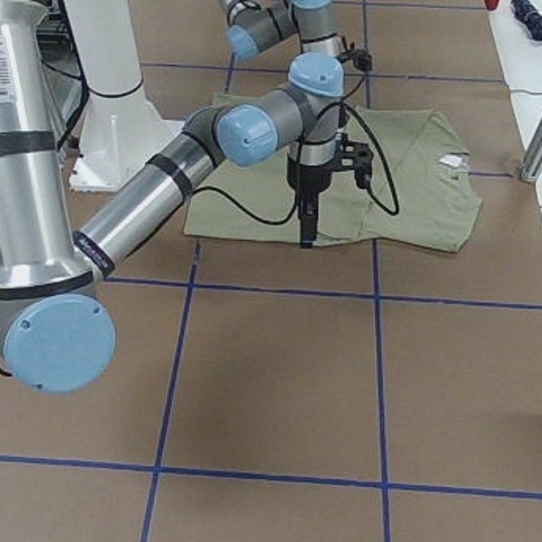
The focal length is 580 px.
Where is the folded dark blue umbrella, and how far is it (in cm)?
(539, 29), 196.6 cm
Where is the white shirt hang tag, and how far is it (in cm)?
(449, 159), 147.3 cm
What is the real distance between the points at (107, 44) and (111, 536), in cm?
93.6
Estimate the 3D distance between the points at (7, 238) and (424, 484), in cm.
76.8
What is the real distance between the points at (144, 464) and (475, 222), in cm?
90.4
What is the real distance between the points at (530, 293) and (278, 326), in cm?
54.4
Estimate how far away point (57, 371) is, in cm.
63.7
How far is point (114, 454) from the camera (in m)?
1.034
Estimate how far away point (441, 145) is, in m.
1.502
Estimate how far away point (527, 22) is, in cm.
200.7
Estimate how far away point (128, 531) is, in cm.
95.8
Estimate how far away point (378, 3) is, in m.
1.932
